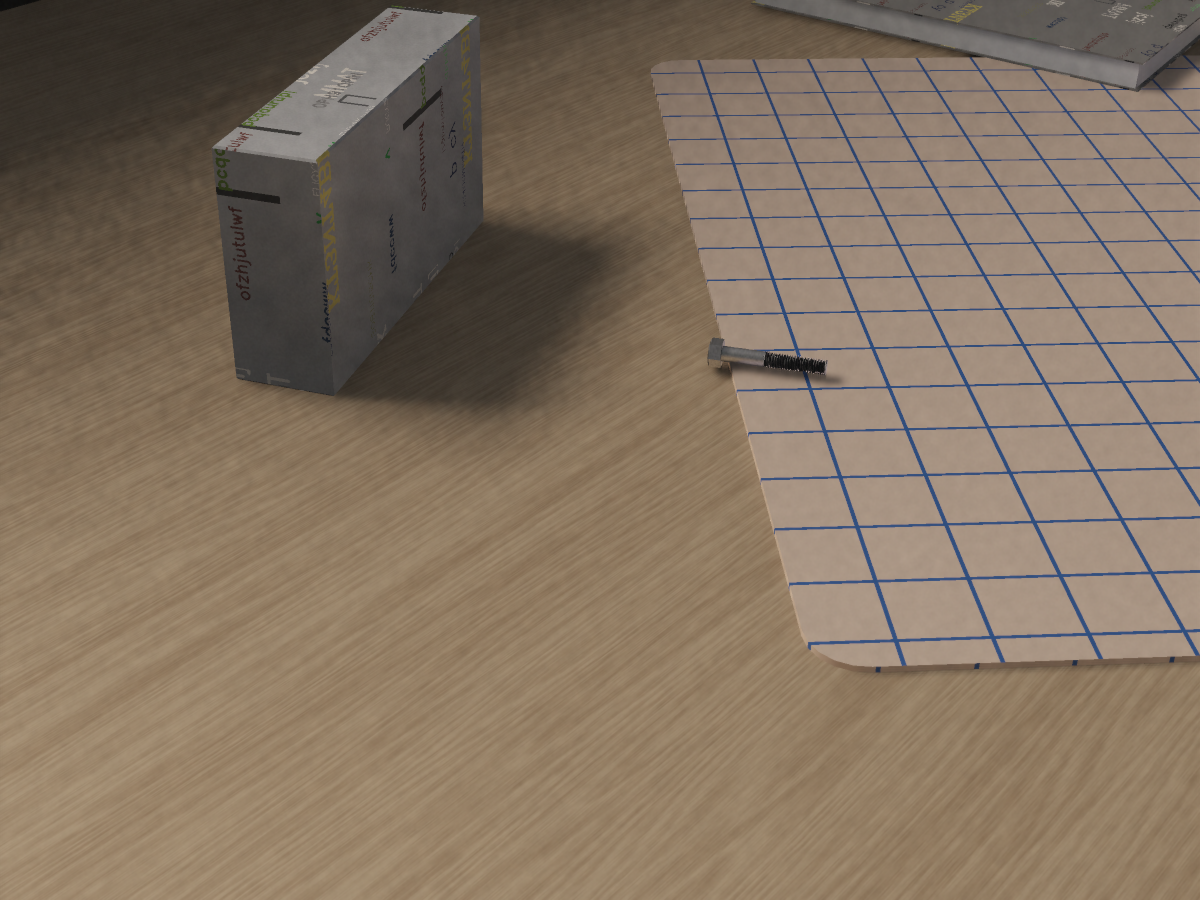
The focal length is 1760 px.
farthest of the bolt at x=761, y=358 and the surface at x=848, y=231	the surface at x=848, y=231
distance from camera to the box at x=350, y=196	0.615m
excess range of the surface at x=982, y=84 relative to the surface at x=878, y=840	0.447m
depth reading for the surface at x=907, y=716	0.492m
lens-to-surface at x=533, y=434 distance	0.613m
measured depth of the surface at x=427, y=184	0.684m
